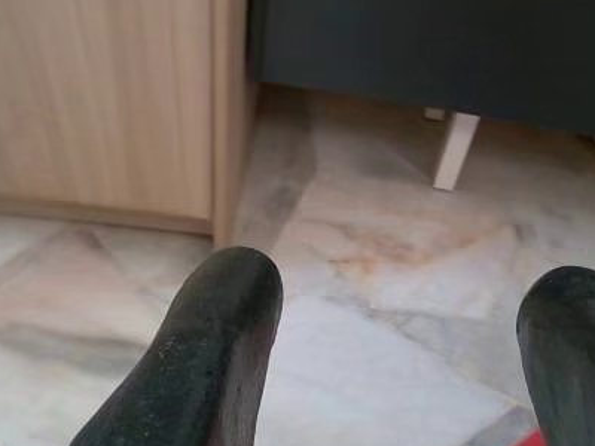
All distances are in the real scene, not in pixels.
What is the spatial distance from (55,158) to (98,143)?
67 millimetres

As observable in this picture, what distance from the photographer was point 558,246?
3.465ft

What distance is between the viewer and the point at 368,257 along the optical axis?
98.0cm

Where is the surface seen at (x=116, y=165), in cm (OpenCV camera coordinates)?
(-23.6, -7.4, 81.9)

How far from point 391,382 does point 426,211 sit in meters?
0.38

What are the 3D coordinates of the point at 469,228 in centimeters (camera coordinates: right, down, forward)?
(30.8, 0.9, 106.6)

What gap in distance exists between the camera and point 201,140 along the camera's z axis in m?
0.78

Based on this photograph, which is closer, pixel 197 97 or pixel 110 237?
pixel 197 97

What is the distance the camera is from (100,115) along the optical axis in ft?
2.52

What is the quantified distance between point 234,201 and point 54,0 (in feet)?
1.24

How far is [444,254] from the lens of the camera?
100.6 cm

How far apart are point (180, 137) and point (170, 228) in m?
0.19

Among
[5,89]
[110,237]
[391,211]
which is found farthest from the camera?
[391,211]

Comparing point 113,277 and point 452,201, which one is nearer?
point 113,277

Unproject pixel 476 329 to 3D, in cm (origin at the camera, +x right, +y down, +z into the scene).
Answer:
(27.3, 16.2, 89.6)

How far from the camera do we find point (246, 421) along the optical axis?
79 millimetres

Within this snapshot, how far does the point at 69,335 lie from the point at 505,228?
2.433 ft

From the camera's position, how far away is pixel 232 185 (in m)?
0.91

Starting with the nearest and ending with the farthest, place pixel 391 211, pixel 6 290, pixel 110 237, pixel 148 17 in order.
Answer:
pixel 148 17 → pixel 6 290 → pixel 110 237 → pixel 391 211

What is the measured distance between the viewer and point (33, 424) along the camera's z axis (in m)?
0.72

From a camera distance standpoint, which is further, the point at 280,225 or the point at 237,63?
the point at 280,225

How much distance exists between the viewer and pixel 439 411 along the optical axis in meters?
0.79

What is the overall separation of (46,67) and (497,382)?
27.78 inches
